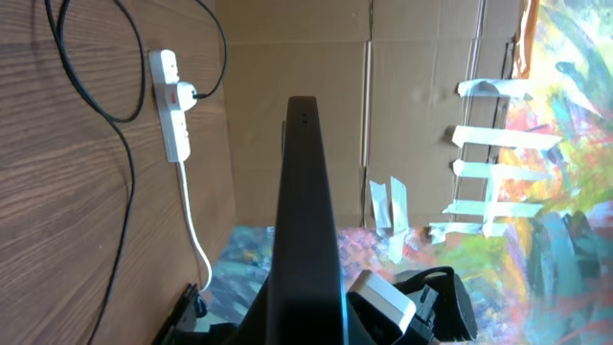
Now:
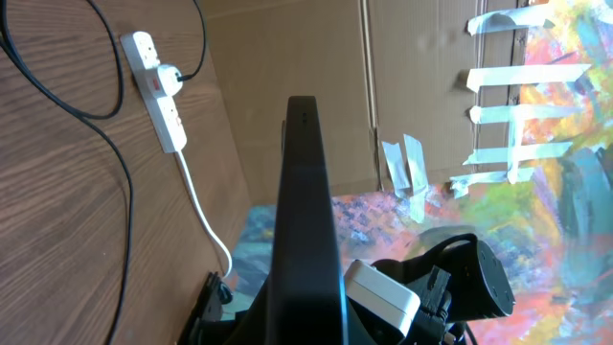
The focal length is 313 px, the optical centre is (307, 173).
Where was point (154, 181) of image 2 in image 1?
[155, 186]
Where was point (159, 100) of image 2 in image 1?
[173, 112]
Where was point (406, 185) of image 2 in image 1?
[388, 225]
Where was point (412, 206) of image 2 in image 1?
[391, 246]
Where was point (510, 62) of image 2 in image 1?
[493, 125]
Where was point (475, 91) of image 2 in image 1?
[459, 146]
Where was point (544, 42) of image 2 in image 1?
[523, 112]
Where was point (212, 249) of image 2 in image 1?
[194, 260]
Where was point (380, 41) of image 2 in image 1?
[379, 89]
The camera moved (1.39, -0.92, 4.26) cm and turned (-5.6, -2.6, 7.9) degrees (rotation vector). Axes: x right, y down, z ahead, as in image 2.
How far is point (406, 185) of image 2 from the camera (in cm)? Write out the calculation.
In image 1: (388, 225)
Lens distortion: small
Without the rotation = (388, 225) rotated by (5.6, 2.6, -7.9) degrees = (407, 182)
Parallax in y = 182 − 185 = -3 px, too small to triangulate
Depth ≈ 102.7 cm
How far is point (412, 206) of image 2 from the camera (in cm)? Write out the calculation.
In image 1: (391, 246)
Lens distortion: small
Without the rotation = (391, 246) rotated by (5.6, 2.6, -7.9) degrees = (412, 202)
Parallax in y = 202 − 206 = -4 px, too small to triangulate
Depth ≈ 106.0 cm
